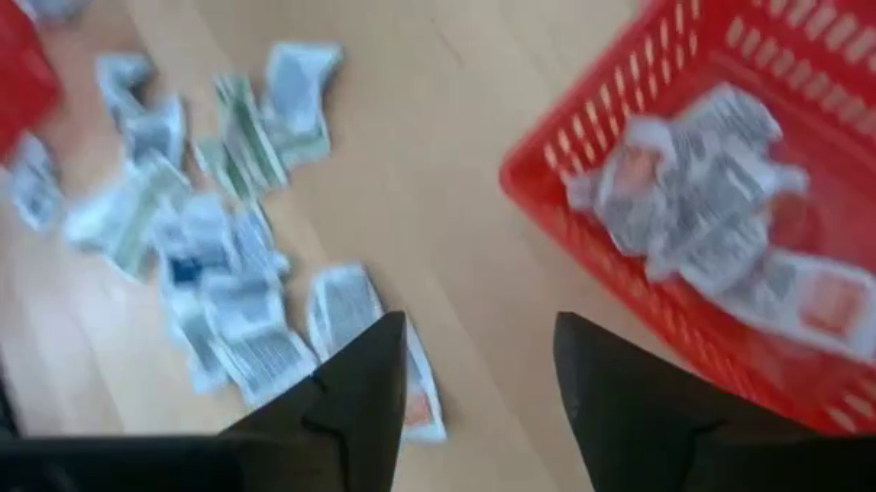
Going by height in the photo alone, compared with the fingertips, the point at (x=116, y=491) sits lower.
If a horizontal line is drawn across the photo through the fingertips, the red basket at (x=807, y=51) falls above it.
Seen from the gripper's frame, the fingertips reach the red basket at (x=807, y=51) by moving 13.4 centimetres to the right, 6.9 centimetres up and 10.4 centimetres forward.
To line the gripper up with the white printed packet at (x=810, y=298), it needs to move 13.3 centimetres to the right.
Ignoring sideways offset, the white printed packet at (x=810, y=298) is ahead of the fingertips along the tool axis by 6.7 centimetres.
